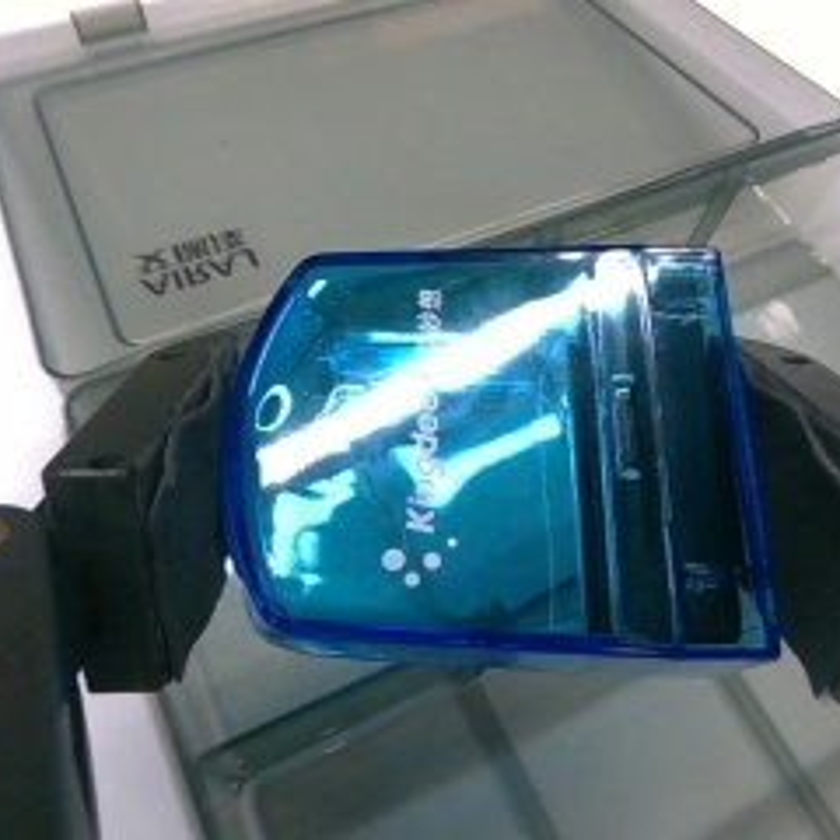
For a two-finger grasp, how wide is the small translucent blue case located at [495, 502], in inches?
2.4 inches

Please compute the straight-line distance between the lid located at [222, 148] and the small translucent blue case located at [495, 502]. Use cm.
16.6 centimetres

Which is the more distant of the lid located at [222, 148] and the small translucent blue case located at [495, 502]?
the lid

